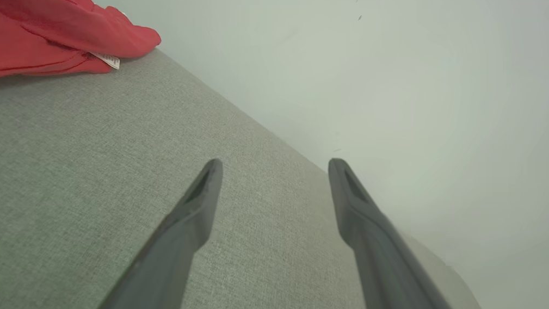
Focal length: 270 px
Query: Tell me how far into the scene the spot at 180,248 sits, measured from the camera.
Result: approximately 6.8 centimetres
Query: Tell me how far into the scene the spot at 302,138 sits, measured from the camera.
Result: approximately 66.0 centimetres
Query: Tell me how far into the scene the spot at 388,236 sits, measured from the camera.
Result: approximately 7.2 centimetres
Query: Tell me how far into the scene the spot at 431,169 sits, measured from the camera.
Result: approximately 69.4 centimetres
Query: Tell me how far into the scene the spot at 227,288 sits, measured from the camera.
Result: approximately 20.3 centimetres
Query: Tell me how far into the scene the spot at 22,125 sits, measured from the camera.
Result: approximately 18.4 centimetres
